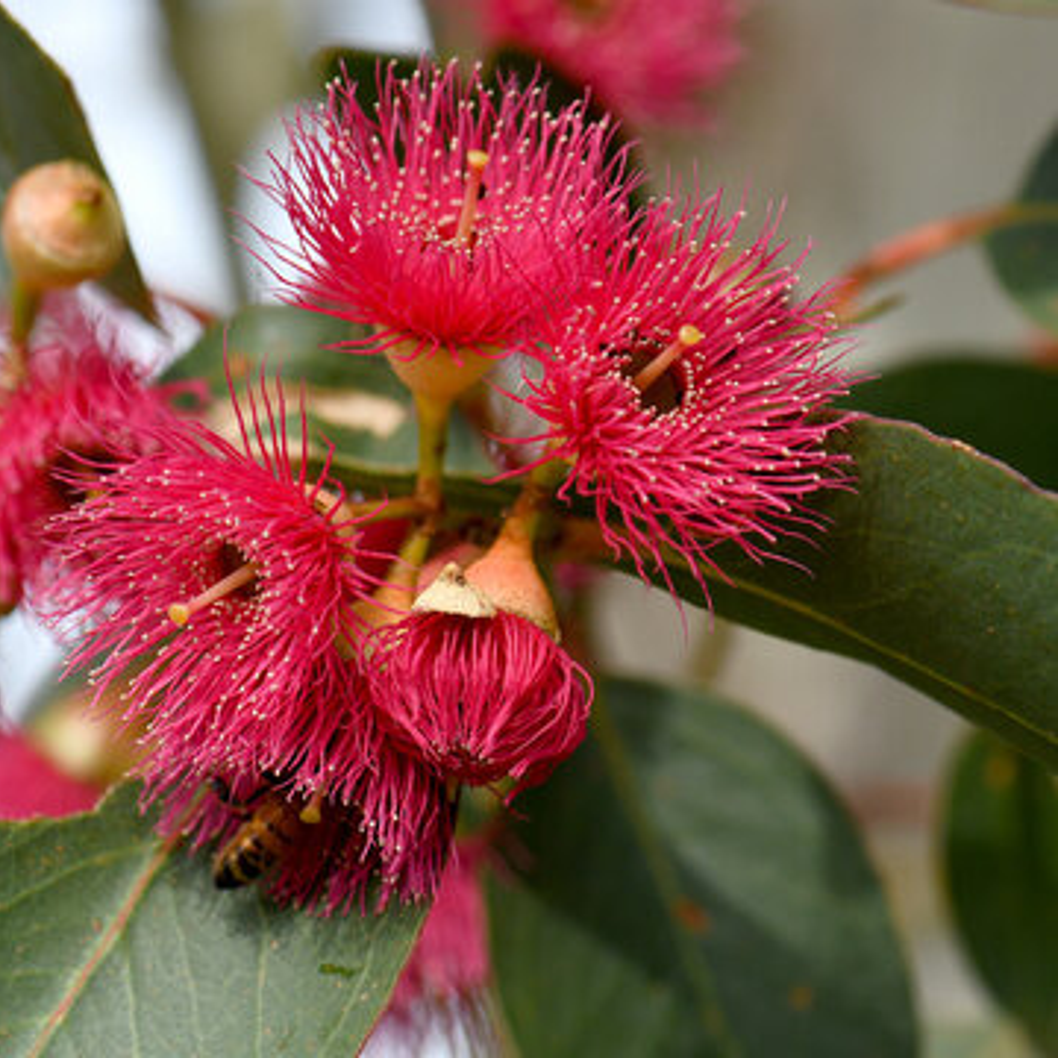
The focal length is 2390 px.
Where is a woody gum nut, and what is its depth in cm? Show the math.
Location: (60, 227)
Endpoints: (36, 289), (86, 166)
Apparent size = √((86 − 36)² + (289 − 166)²) = 133 px
True size ≈ 1.1 cm
Distance = focal length × true size ÷ apparent size = 2390 × 1.1 ÷ 133 = 19.8 cm
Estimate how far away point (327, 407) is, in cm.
20.3
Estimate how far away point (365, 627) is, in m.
0.17
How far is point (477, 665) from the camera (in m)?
0.17
